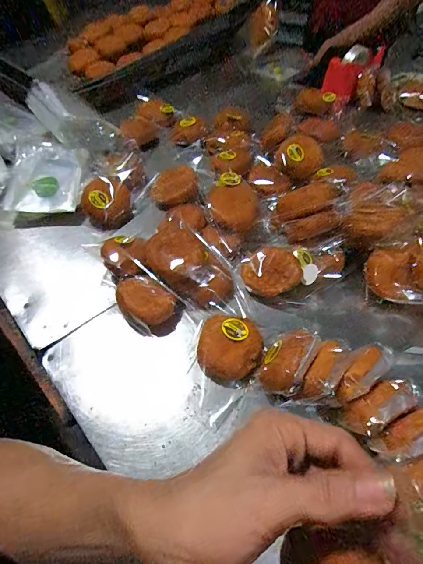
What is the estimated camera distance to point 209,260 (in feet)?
1.847

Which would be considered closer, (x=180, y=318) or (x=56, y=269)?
(x=180, y=318)

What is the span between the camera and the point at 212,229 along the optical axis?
0.642m

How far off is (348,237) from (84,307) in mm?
464

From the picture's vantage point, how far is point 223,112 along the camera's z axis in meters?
0.831

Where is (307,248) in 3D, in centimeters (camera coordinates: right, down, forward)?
(16.6, -5.7, 60.4)

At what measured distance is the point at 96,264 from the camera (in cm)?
62.8

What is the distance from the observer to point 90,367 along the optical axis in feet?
1.762

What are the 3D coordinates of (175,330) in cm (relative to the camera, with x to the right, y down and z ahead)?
(-5.9, 7.9, 56.4)

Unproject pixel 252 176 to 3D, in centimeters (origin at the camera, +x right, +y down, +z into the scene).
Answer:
(8.7, -22.7, 75.2)

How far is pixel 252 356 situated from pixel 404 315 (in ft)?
0.884

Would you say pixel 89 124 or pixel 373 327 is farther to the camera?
pixel 89 124

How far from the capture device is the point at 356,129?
0.930 m

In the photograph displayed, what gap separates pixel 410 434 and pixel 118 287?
0.464 m

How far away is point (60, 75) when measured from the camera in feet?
3.542

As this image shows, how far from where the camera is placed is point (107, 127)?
2.737 feet

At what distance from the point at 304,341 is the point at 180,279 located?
22.4 centimetres

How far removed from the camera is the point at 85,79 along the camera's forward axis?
1.133 m

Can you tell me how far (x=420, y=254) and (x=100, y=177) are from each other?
0.610 metres

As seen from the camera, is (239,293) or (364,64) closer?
(239,293)

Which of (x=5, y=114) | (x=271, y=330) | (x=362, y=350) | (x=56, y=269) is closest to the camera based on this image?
(x=362, y=350)

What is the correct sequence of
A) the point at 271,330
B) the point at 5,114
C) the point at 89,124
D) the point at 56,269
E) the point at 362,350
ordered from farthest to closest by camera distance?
the point at 5,114, the point at 89,124, the point at 56,269, the point at 271,330, the point at 362,350

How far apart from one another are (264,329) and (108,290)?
0.276 metres
